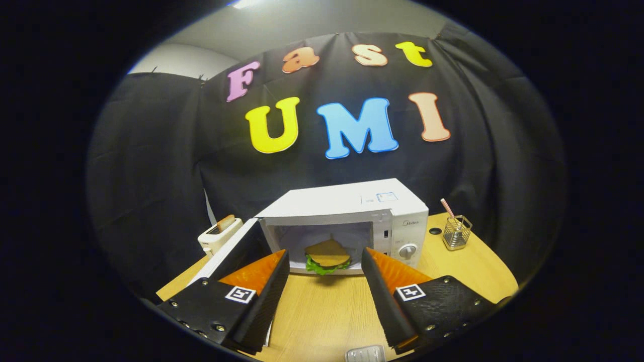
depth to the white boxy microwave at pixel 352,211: 319 millimetres.
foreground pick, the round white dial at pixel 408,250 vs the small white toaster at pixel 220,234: The round white dial.
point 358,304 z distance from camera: 285 millimetres.
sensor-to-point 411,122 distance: 654 millimetres.
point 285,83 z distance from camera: 717 millimetres.
